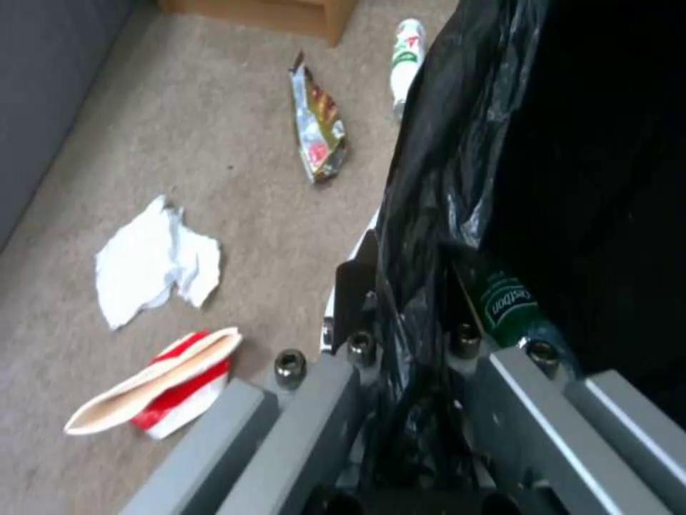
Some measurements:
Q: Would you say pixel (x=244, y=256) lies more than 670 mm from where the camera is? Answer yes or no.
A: no
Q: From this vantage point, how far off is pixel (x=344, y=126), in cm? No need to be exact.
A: I'd say 54 cm.
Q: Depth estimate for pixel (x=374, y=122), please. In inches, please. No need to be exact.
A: Roughly 21 in.
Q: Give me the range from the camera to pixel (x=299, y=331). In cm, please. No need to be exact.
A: Approximately 40 cm.
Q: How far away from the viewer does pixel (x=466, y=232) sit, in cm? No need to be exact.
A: About 11 cm.
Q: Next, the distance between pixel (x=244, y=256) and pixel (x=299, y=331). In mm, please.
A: Estimated: 115 mm.
